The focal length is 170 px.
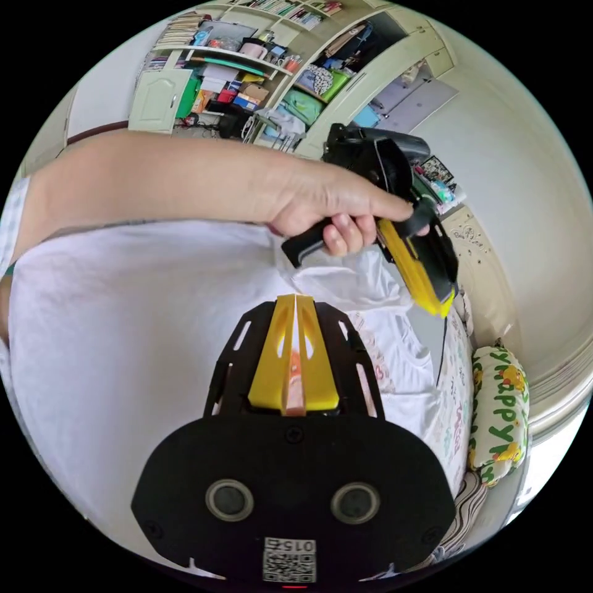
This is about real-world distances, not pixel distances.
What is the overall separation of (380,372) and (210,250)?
43.1 centimetres

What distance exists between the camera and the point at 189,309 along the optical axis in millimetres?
210

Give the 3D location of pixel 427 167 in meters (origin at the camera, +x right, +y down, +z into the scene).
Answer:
(1.806, -1.837, 1.550)

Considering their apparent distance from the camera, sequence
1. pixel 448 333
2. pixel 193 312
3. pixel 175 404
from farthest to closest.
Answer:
pixel 448 333 > pixel 193 312 > pixel 175 404

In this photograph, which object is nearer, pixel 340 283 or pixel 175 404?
pixel 175 404

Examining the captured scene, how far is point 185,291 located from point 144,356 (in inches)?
4.08

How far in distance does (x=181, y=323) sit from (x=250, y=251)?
172 mm

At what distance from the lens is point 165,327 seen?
7.25 inches

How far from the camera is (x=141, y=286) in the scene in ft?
0.599

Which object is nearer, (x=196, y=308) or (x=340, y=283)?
(x=196, y=308)

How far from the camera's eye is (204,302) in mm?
225

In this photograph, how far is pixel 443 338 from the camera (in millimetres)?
777

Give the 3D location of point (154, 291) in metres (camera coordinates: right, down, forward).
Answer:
(-0.196, -0.012, 0.191)

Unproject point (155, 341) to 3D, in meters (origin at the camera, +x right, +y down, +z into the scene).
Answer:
(-0.175, 0.052, 0.170)

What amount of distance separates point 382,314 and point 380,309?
13 millimetres

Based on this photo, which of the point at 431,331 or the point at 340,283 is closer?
the point at 340,283

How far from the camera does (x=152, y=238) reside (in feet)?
0.713

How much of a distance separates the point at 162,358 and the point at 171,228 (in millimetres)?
220

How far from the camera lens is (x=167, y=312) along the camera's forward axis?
19.2cm

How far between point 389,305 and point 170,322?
54.2 cm

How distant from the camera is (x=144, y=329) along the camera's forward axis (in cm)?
16.7

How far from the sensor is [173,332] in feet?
0.616

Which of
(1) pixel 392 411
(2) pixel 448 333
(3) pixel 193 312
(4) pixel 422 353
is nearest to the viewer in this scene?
(3) pixel 193 312
